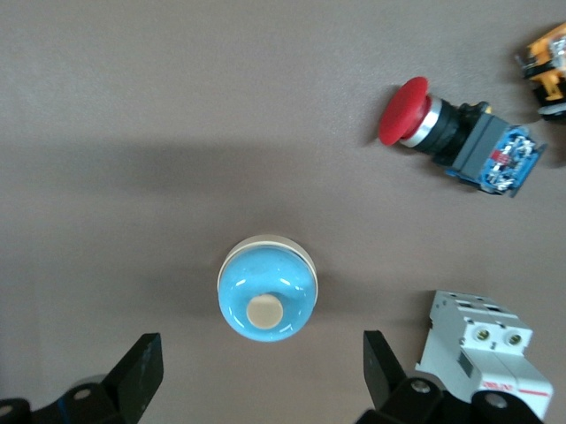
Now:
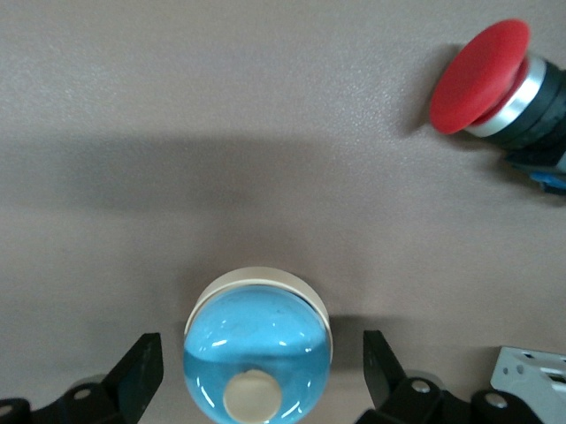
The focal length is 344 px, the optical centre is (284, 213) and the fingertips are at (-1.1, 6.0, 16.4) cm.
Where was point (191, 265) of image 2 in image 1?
[221, 233]
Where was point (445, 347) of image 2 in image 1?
[397, 291]
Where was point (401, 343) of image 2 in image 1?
[367, 288]
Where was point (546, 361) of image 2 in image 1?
[464, 298]
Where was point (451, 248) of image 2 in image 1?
[399, 221]
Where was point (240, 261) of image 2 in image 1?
[254, 231]
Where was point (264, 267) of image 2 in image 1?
[271, 234]
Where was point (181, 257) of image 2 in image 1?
[214, 228]
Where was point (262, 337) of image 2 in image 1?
[271, 276]
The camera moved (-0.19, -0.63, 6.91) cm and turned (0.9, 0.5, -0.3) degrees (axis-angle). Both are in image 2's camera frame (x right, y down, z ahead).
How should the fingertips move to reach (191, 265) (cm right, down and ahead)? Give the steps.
In image 1: (221, 233)
Lens distortion: small
With the camera's turn undone = (221, 233) rotated by (-0.9, -0.5, 0.3) degrees = (218, 238)
Disparity in x = 218 − 191 = 27 px
Pixels from centre = 218 − 284 = -66 px
Depth = (focal length × move right − pixels from centre × move ahead) ÷ disparity = (344 × (-0.19) − (-66) × 6.91) ÷ 27 = (-65.36 − (-456.06)) ÷ 27 = 390.7 ÷ 27 = 14.5 cm
Right of the camera = (x − centre x) × depth ÷ focal length = (191 − 284) × 14.5 ÷ 344 = -3.9 cm
Down from the camera = (y − centre y) × depth ÷ focal length = (265 − 213) × 14.5 ÷ 344 = 2.2 cm
Offset = (right, down, depth) − fingertips = (-3.9, 2.2, 14.5) − (-1.1, 6.0, 16.4) = (-2.8, -3.8, -1.9) cm
Between the fingers? no
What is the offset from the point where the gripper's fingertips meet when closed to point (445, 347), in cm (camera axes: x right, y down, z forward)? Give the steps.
In image 1: (397, 291)
Lens distortion: small
With the camera's turn undone = (397, 291) rotated by (-0.9, -0.5, 0.3) degrees = (394, 297)
Disparity in x = 394 − 445 = -51 px
Pixels from centre = 394 − 284 = 110 px
Depth = (focal length × move right − pixels from centre × move ahead) ÷ disparity = (344 × (-0.19) − 110 × 6.91) ÷ (-51) = (-65.36 − 760.1) ÷ (-51) = -825.46 ÷ (-51) = 16.2 cm
Right of the camera = (x − centre x) × depth ÷ focal length = (445 − 284) × 16.2 ÷ 344 = 7.6 cm
Down from the camera = (y − centre y) × depth ÷ focal length = (347 − 213) × 16.2 ÷ 344 = 6.3 cm
Offset = (right, down, depth) − fingertips = (7.6, 6.3, 16.2) − (-1.1, 6.0, 16.4) = (8.7, 0.3, -0.2) cm
Between the fingers? no
